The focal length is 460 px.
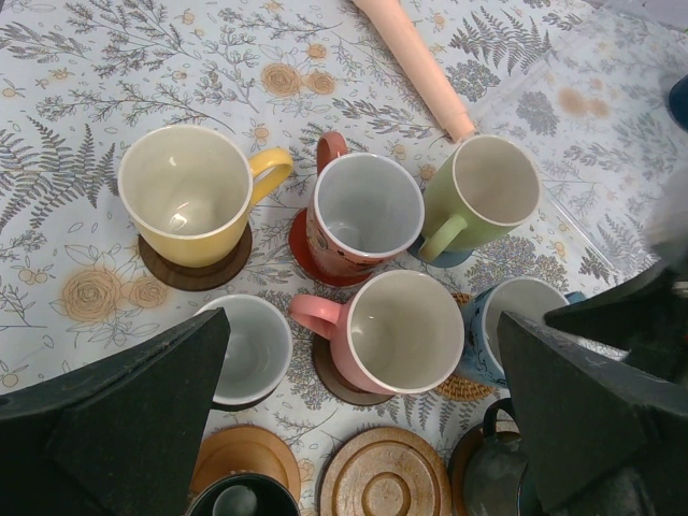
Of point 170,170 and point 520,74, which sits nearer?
point 170,170

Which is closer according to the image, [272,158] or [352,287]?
[272,158]

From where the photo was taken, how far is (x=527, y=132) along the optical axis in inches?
20.72

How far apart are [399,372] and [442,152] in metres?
0.247

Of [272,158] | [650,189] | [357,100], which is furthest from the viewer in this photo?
[650,189]

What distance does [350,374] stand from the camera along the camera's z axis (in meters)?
0.323

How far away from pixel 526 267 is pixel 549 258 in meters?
0.033

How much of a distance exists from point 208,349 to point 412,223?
233 millimetres

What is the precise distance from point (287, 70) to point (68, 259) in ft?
0.880

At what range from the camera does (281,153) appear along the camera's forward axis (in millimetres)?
330

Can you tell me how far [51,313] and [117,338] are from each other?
5.1 cm

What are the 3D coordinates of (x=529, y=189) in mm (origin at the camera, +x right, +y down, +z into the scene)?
(155, -57, 379)

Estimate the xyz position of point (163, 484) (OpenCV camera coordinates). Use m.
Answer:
(-0.040, 0.051, 0.104)

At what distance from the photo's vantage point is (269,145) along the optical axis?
0.441 m

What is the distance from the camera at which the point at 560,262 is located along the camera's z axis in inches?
18.99

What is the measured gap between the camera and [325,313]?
0.995 feet

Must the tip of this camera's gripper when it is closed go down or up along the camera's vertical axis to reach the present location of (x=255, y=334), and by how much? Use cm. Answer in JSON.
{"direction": "down", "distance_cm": 3.8}

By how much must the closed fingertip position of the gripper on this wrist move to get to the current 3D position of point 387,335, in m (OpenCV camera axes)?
(0.033, 0.048, 0.253)

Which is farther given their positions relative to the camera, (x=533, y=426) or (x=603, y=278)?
(x=603, y=278)

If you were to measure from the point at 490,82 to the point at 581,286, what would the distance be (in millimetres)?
256

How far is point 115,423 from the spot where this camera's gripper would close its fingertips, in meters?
0.080

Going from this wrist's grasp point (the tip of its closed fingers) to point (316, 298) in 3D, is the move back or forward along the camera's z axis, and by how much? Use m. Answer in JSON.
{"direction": "forward", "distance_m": 0.158}

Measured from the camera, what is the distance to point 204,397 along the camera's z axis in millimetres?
129

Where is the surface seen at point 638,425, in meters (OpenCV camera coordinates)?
(0.047, 0.026, 0.070)

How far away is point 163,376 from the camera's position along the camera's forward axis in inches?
4.10

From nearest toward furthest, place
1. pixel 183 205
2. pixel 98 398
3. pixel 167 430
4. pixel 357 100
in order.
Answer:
pixel 98 398, pixel 167 430, pixel 183 205, pixel 357 100

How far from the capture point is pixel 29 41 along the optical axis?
1.365ft
